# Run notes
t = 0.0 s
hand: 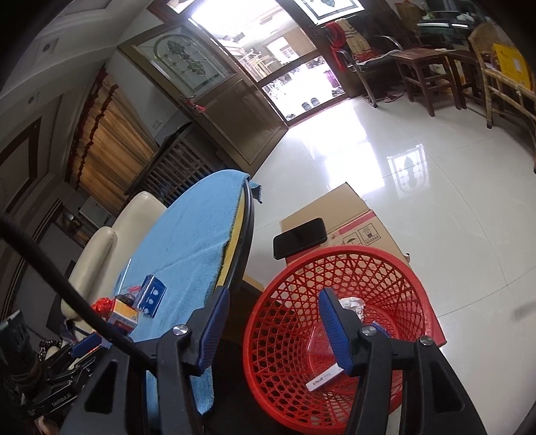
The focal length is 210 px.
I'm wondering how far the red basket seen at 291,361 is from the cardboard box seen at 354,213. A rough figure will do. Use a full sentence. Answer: The vector from the cardboard box seen at 354,213 to the red basket seen at 291,361 has a length of 345 mm.
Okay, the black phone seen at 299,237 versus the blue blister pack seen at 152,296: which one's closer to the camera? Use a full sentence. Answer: Looking at the black phone seen at 299,237 and the blue blister pack seen at 152,296, the camera sits closer to the blue blister pack.
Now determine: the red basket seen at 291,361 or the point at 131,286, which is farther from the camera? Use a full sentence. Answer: Of the red basket seen at 291,361 and the point at 131,286, the one farther from the camera is the point at 131,286.
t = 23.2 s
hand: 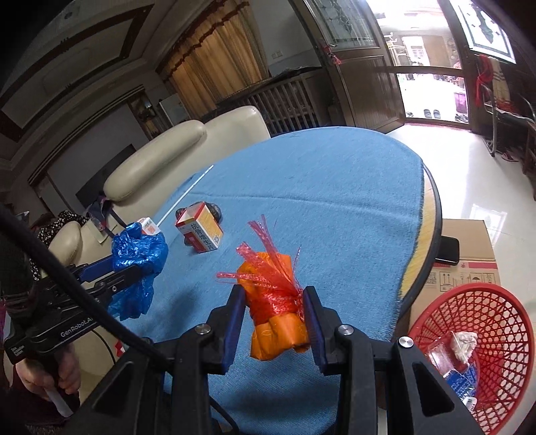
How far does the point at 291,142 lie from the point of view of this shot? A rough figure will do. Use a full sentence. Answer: The estimated depth of the point at 291,142 from the camera is 660 mm.
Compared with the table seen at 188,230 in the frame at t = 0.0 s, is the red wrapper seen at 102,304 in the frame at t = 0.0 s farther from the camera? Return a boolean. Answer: false
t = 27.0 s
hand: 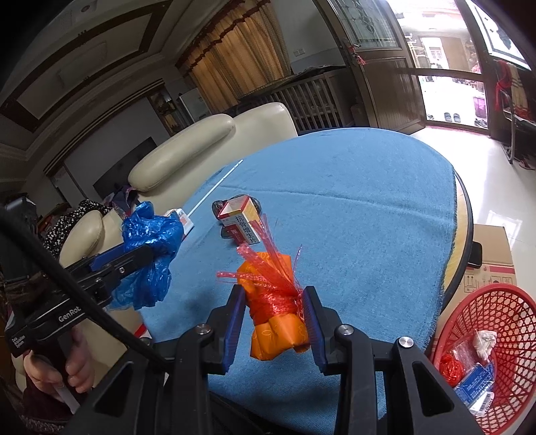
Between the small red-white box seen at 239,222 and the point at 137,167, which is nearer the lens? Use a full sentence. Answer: From the camera's viewpoint, the closer of the point at 137,167 and the small red-white box seen at 239,222 is the small red-white box seen at 239,222.
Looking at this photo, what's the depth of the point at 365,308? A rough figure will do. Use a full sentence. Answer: The camera is separated from the point at 365,308 by 213 mm.
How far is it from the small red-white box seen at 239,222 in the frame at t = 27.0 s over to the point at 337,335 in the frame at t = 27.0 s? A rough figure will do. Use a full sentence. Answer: Going straight from the small red-white box seen at 239,222 in the frame at t = 27.0 s to the point at 337,335 in the frame at t = 27.0 s covers 305 mm.
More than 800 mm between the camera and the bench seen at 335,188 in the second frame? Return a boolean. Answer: false
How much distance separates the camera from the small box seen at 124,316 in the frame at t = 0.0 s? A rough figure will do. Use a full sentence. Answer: The depth of the small box seen at 124,316 in the frame at t = 0.0 s is 389 mm.
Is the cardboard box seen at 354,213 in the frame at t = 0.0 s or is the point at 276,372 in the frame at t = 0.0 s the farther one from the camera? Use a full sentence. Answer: Between the cardboard box seen at 354,213 in the frame at t = 0.0 s and the point at 276,372 in the frame at t = 0.0 s, the greater distance from the camera belongs to the cardboard box seen at 354,213 in the frame at t = 0.0 s.
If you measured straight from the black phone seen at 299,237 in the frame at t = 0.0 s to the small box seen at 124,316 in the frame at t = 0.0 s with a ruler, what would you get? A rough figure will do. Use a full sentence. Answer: The actual distance between the black phone seen at 299,237 in the frame at t = 0.0 s and the small box seen at 124,316 in the frame at t = 0.0 s is close to 493 mm.
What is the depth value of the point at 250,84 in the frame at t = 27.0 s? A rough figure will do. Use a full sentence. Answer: The range from the camera to the point at 250,84 in the frame at t = 27.0 s is 2754 mm.
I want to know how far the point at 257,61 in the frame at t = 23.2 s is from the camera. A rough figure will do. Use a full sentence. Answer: Relative to the camera, the point at 257,61 in the frame at t = 23.2 s sits at a depth of 2135 mm.
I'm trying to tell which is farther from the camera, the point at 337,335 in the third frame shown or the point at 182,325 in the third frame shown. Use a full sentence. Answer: Of the point at 337,335 in the third frame shown and the point at 182,325 in the third frame shown, the one sitting further away is the point at 182,325 in the third frame shown.
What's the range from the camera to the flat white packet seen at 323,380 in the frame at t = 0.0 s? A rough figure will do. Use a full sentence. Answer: Relative to the camera, the flat white packet seen at 323,380 in the frame at t = 0.0 s sits at a depth of 238 mm.
